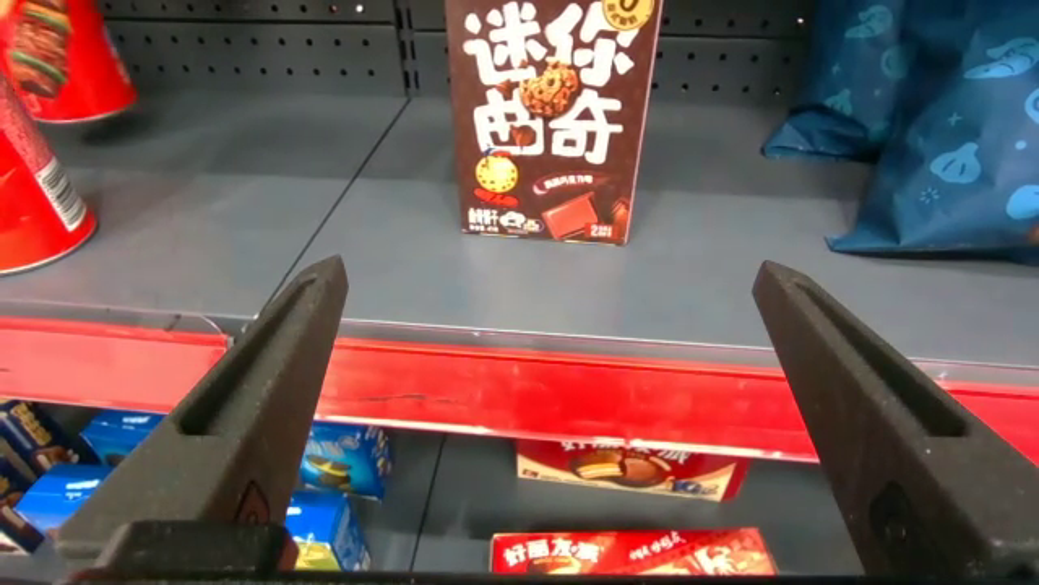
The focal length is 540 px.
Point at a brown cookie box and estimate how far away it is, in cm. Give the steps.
Position in the image: (552, 112)
Edge pixels: (455, 121), (643, 121)
Size in the image = 643 - 455 = 188 px
Actual size ≈ 9.0 cm
Depth = focal length · actual size / size in the image = 540 · 9.0 / 188 = 25.9 cm
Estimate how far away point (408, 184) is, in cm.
35.1
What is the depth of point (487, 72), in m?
0.243
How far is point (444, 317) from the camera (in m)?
0.251
